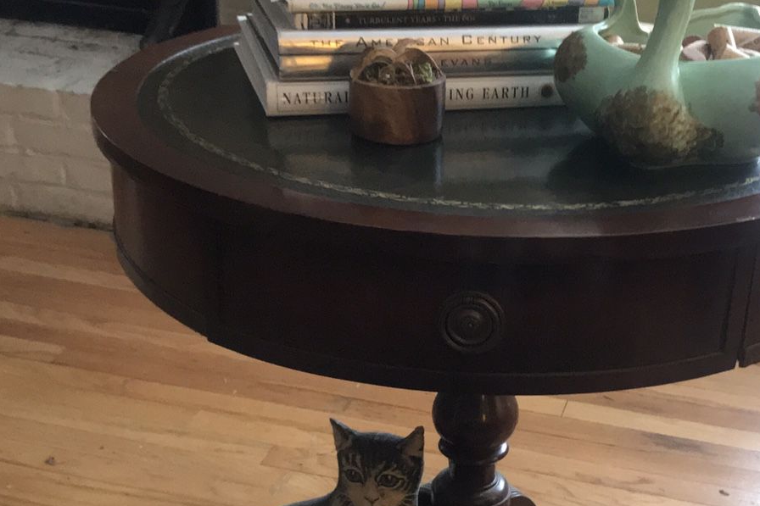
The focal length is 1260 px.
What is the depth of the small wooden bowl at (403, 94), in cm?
97.1
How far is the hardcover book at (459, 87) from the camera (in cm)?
105.2
